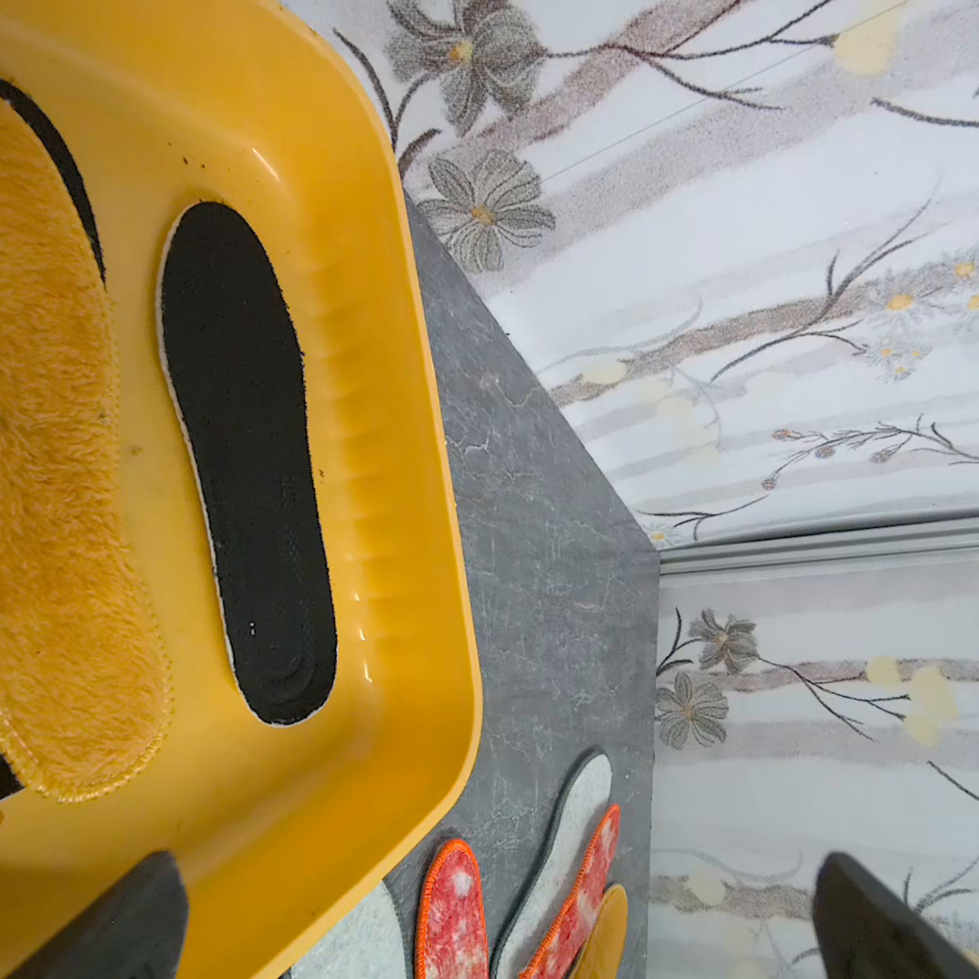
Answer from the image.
Operator: Moving the black insole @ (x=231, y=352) which way, left or right, would make it more off-centre in the picture?
Robot: Left.
Operator: If the shallow orange-yellow plastic storage box @ (x=201, y=100) were dragged vertically to the bottom of the photo, would the bottom-left quarter contain it?
Robot: Yes.
Operator: If the image is split into two equal columns numbered 0 and 1 from the right, which holds the shallow orange-yellow plastic storage box @ (x=201, y=100), column 1 or column 0?
Robot: Column 1.
